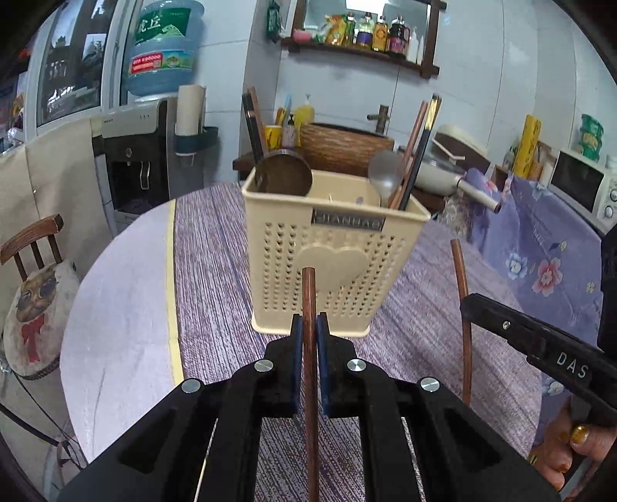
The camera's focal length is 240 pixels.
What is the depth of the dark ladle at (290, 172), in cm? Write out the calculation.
Actual size ≈ 4.4 cm
Opposite edges: (255, 169), (312, 174)
Size in the image = √((312 − 255)² + (174 − 169)²) = 57 px
Distance from the camera = focal length × actual size / size in the image = 240 × 4.4 / 57 = 18.5 cm
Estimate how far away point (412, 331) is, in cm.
26.6
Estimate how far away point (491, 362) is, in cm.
22.6
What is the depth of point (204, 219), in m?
0.398
